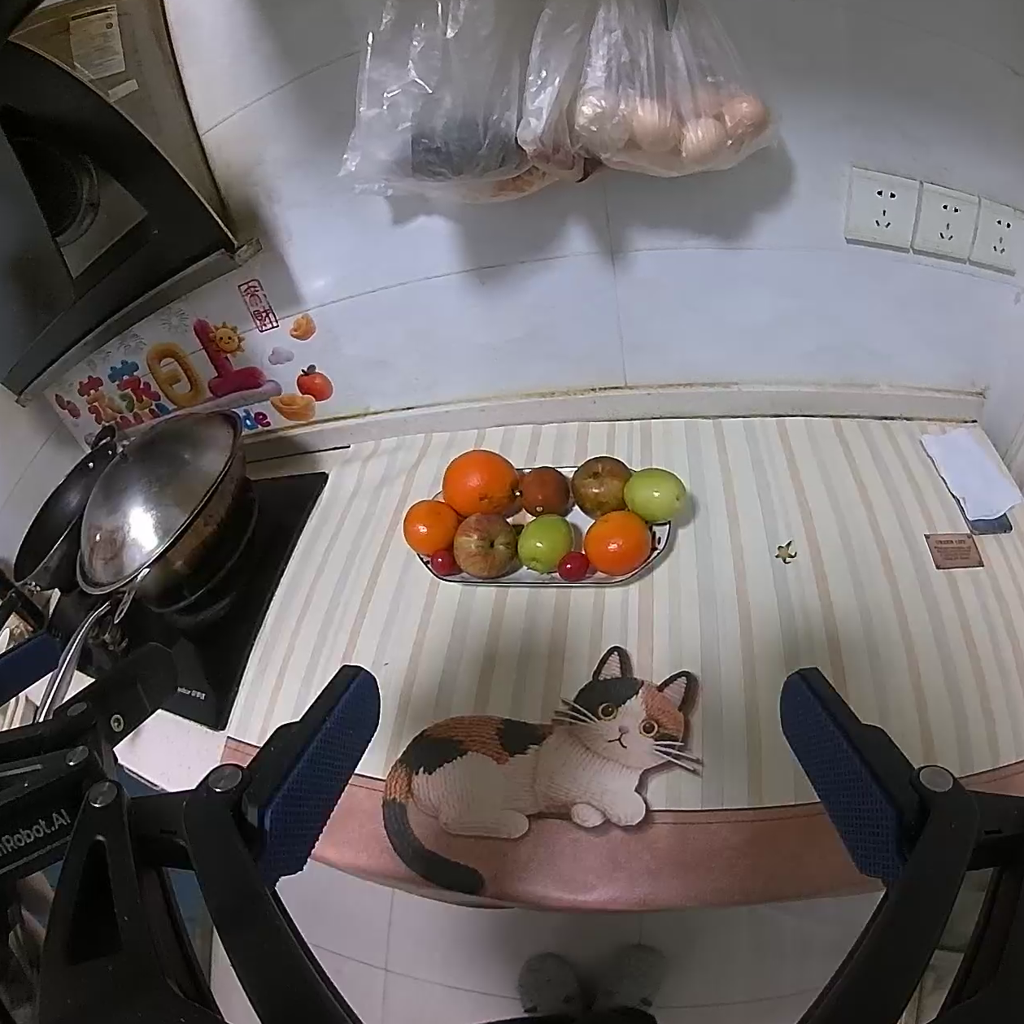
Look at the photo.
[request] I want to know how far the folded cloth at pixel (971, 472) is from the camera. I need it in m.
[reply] 0.491 m
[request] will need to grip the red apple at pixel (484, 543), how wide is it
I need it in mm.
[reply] 62 mm
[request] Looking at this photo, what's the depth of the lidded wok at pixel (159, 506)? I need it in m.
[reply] 0.439 m
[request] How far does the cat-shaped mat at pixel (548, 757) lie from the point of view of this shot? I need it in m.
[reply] 0.398 m
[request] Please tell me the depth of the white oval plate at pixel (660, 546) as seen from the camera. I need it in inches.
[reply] 19.3 in
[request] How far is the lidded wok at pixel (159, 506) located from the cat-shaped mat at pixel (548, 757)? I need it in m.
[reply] 0.516 m
